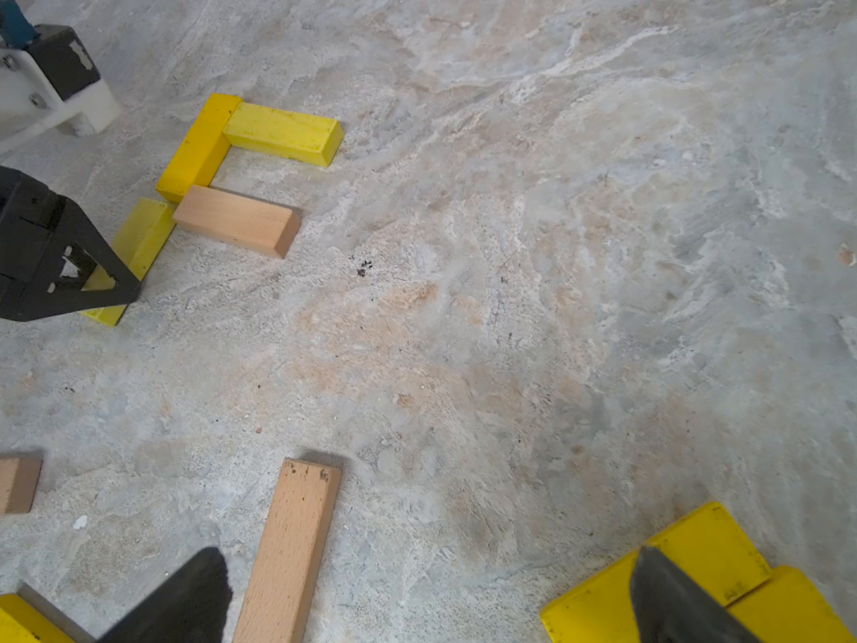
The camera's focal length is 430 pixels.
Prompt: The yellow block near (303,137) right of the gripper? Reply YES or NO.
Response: NO

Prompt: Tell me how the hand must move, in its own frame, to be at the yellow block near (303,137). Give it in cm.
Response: left: 8.8cm / up: 6.2cm / forward: 26.6cm

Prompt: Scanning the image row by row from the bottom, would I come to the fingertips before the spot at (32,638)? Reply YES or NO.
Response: NO

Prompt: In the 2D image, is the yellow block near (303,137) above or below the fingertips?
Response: above

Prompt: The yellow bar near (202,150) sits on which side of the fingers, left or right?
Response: left

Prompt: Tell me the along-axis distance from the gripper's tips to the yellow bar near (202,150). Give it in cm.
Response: around 27.8cm

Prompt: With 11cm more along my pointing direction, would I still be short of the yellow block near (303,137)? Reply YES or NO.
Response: YES

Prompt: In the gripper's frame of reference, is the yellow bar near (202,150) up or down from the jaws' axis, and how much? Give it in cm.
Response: up: 5.2cm

